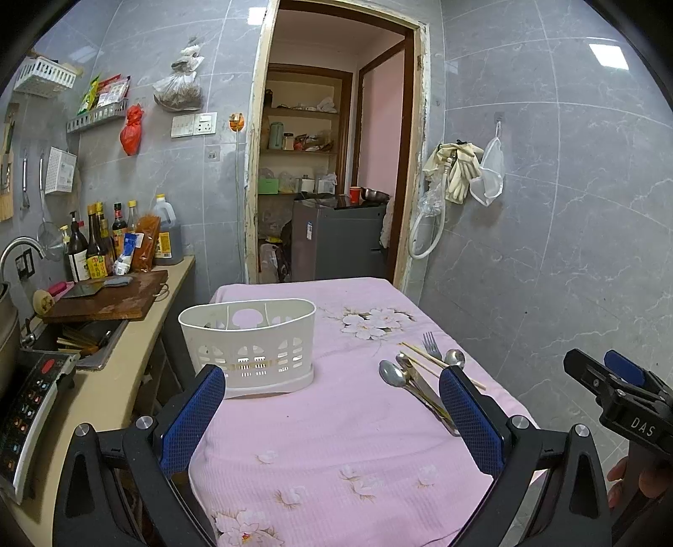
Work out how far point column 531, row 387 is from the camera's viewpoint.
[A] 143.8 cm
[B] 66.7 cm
B
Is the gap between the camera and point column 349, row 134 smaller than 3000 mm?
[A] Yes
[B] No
A
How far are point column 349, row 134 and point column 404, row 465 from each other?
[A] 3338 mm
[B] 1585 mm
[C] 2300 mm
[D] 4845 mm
C
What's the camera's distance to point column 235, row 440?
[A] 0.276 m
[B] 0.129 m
A
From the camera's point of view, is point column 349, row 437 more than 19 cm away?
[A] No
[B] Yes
B
